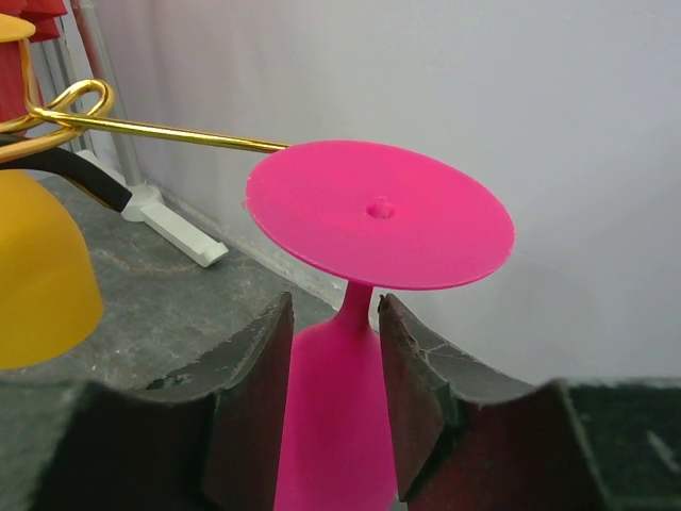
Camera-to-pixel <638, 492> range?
The z-distance from the camera to pixel <638, 492> is 2.9 centimeters.

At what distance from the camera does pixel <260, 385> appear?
Seen from the camera, pixel <260, 385> lies at a depth of 8.5 centimeters.

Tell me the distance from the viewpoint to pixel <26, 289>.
The distance between the lens and pixel <26, 289> is 21.0 centimeters.

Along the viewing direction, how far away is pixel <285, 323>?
The range from the camera to pixel <285, 323> is 12.3 centimeters.

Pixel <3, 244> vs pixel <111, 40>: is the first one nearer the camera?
Yes.

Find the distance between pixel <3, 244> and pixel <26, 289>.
distance from pixel <3, 244> to pixel <26, 289> is roughly 2.7 centimeters

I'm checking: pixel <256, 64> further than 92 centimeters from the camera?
No.

